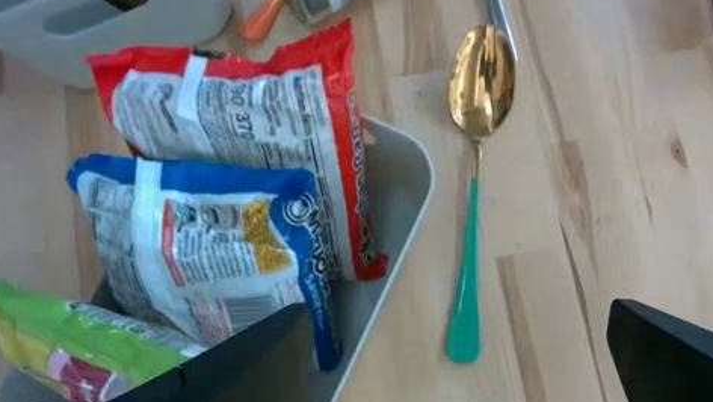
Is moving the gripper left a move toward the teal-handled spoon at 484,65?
No.
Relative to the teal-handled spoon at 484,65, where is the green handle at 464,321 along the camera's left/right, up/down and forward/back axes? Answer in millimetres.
Left by 12 millimeters, then down by 150 millimeters, then forward by 0 millimeters.
